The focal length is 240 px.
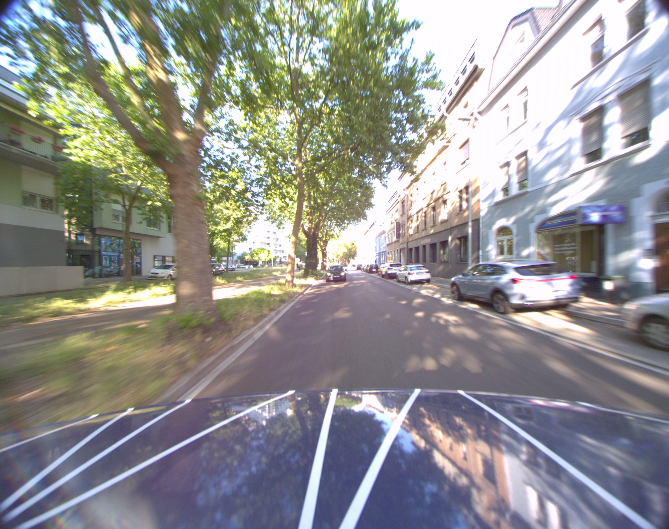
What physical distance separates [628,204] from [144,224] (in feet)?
110

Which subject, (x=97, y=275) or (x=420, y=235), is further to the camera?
(x=420, y=235)

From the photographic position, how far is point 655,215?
749cm

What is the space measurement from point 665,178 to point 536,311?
18.2 ft

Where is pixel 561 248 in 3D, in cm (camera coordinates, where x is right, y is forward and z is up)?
(1041, 1112, 71)

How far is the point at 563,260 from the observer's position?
12.1 metres

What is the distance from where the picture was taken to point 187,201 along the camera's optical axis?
479cm

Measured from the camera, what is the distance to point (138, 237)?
2529 centimetres

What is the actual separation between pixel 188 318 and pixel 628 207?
12923 millimetres

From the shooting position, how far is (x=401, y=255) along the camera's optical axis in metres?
36.7

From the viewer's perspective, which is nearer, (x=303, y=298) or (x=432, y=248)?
(x=303, y=298)

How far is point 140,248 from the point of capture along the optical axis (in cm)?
2560

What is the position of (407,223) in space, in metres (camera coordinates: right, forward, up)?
(9.98, 32.94, 5.57)

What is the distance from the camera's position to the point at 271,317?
24.8 ft

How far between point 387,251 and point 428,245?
22.1m

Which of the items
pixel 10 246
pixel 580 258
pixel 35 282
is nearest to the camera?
pixel 580 258

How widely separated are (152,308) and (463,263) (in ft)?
63.2

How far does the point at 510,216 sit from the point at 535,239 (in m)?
2.15

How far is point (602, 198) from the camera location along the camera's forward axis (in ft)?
28.4

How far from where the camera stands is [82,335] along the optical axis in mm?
5004

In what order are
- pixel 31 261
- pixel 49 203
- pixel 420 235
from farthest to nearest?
pixel 420 235 > pixel 49 203 > pixel 31 261

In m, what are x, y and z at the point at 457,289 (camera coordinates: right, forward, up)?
(5.08, 10.01, -1.02)

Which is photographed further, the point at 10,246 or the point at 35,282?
the point at 10,246
